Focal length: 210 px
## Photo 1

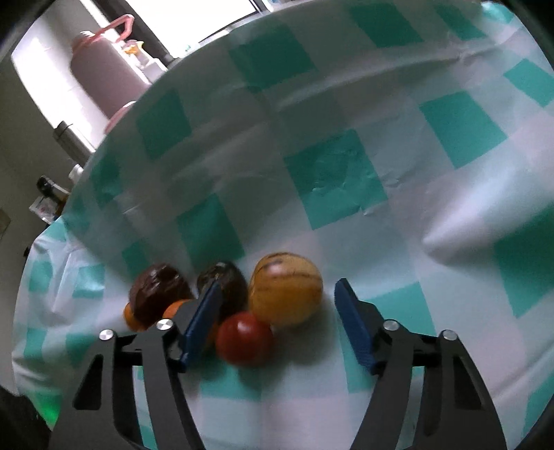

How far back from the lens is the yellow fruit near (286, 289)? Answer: ~10.6 centimeters
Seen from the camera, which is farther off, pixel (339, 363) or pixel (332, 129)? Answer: pixel (332, 129)
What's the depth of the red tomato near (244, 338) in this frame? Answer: ~11.0 centimeters
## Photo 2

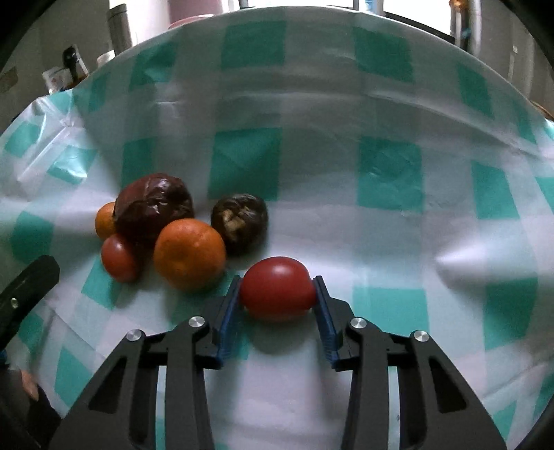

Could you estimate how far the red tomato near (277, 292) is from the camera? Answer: ~9.9 centimeters
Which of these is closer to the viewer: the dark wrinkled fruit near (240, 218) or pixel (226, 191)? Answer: the dark wrinkled fruit near (240, 218)
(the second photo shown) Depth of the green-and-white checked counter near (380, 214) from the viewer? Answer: ~14.2 centimeters
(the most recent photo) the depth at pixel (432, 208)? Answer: ~13.4 centimeters
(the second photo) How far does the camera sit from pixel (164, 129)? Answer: ~16.1 centimeters
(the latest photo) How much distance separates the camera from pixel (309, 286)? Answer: ~10.5 centimeters
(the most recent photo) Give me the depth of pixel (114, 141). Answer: ~17.2 centimeters
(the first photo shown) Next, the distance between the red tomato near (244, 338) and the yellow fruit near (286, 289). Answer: ~4.0 centimeters
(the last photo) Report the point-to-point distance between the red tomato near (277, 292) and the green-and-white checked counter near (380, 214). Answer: ~9.5 centimeters
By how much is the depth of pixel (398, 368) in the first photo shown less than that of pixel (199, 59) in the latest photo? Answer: 9.5 centimeters
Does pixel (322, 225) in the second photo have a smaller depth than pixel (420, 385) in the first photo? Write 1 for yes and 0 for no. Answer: 0
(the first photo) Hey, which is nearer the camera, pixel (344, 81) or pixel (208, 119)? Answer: pixel (344, 81)
